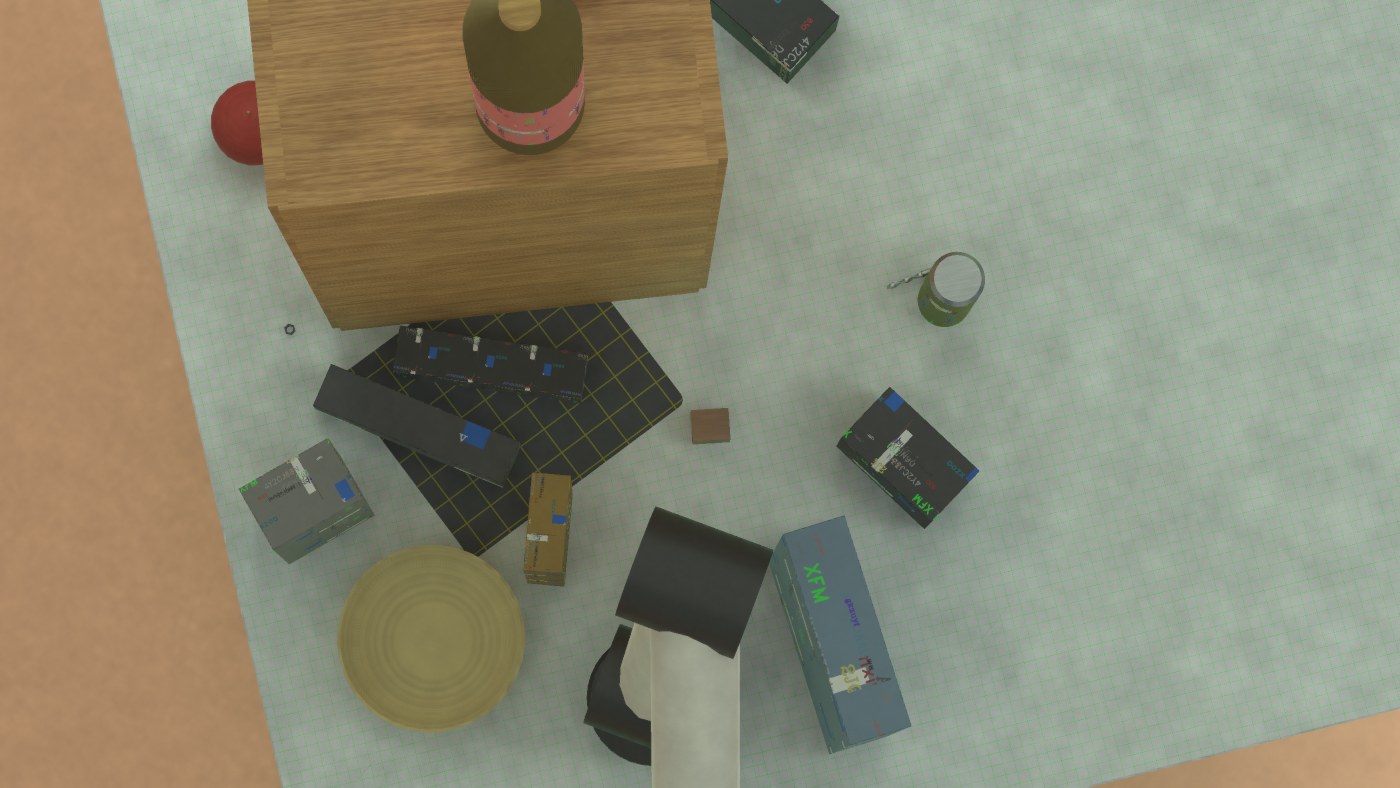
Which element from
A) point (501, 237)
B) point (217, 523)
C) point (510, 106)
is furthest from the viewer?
point (217, 523)

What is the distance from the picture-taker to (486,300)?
3.236m

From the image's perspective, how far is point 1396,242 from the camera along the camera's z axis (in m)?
3.357

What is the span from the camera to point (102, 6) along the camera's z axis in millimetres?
3356

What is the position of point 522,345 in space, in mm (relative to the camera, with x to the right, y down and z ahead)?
(-172, -47, 3279)

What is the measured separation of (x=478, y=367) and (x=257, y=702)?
3.442ft

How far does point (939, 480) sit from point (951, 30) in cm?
46.5

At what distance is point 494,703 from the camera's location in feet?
10.596

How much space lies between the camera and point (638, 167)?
8.873 feet

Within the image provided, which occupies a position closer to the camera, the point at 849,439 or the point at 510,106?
the point at 510,106

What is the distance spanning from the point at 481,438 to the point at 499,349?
0.290 ft

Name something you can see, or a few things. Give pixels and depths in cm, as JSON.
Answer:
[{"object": "box", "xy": [548, 529], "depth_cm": 313.2}]

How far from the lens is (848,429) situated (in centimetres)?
331.8

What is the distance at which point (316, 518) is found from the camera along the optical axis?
10.281ft

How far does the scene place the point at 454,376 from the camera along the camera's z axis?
3.273 meters

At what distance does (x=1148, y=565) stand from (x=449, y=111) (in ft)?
3.156

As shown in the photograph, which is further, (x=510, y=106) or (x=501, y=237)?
(x=501, y=237)

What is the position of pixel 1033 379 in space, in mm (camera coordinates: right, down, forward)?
(328, -14, 3329)
